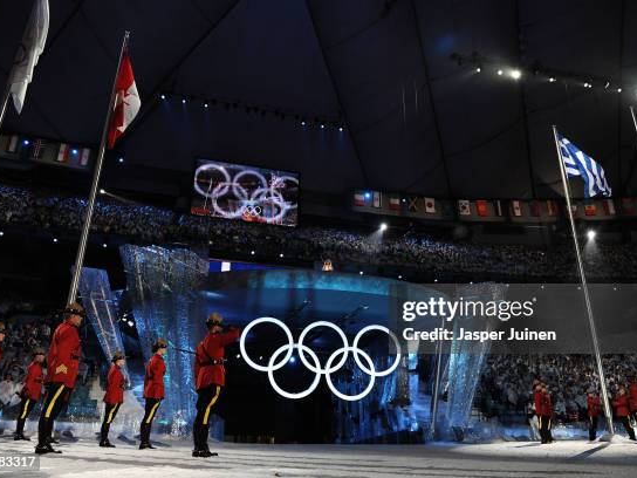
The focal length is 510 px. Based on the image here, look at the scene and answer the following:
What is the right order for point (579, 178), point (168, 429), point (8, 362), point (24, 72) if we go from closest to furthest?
point (24, 72), point (168, 429), point (8, 362), point (579, 178)

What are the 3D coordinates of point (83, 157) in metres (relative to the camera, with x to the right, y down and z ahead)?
(-14.34, -4.98, 31.19)

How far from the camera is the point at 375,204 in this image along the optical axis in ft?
122

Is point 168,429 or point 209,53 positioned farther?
point 209,53

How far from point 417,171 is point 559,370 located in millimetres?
17081

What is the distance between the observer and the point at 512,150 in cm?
3631

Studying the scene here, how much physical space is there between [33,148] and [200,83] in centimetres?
1066

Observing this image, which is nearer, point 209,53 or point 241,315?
point 241,315

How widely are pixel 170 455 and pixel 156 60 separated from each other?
86.1 feet

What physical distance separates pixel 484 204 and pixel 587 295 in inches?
1028

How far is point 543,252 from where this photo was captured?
122 feet

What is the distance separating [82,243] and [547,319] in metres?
31.6

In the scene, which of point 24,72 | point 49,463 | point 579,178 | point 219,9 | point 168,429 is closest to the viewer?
point 49,463

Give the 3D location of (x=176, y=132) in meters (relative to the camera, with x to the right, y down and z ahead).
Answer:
(-9.24, -6.89, 33.08)

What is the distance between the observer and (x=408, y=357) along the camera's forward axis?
1826 centimetres

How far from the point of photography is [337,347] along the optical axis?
23.3 m

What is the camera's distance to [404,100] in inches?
1289

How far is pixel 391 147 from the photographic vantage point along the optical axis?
35.3 meters

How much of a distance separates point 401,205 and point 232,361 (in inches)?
791

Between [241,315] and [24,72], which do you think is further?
[241,315]

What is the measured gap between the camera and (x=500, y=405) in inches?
782

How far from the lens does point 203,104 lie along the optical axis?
1269 inches

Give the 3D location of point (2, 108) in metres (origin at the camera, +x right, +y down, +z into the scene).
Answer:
(-4.73, -1.96, 7.67)
